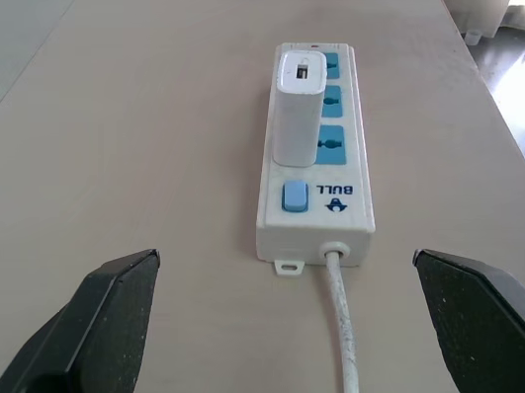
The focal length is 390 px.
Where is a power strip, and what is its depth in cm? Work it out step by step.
Location: (315, 205)
Endpoints: (263, 159), (366, 159)
Span in the image = 366 - 263 = 103 px
Actual span ≈ 5.3 cm
Distance = focal length * actual span / span in the image = 390 * 5.3 / 103 = 20.1 cm
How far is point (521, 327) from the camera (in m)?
0.064
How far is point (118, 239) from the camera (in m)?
0.219
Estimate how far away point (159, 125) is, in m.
0.273
